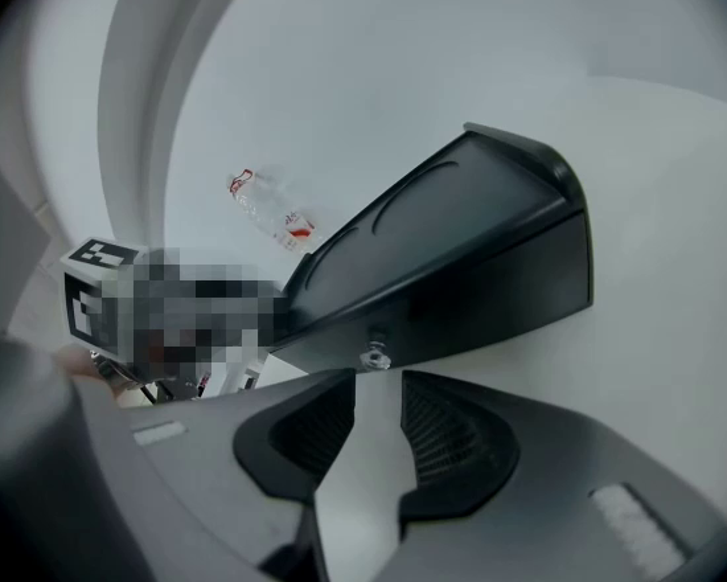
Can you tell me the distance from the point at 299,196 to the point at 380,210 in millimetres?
350

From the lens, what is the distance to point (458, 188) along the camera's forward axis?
0.110 meters

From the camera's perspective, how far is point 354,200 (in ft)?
1.401

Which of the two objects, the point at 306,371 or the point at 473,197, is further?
the point at 306,371

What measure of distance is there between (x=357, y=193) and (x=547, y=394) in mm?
448

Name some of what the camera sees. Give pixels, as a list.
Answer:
- small metal knob (373, 359)

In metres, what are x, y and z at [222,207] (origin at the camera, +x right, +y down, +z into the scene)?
(-0.414, -0.236, 0.491)

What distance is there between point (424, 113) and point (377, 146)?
0.108 metres

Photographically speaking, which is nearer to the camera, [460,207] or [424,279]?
[424,279]

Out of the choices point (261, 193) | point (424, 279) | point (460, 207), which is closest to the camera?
point (424, 279)

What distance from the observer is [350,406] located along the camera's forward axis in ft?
0.356

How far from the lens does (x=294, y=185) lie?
1.380ft

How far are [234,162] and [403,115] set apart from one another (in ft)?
1.318

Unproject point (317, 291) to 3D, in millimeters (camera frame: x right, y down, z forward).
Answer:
(-40, 1, 173)

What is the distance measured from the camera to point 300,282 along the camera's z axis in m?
0.224

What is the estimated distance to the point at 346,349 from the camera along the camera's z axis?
0.489 feet

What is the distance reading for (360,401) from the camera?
0.158 m

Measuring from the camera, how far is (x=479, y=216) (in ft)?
0.288
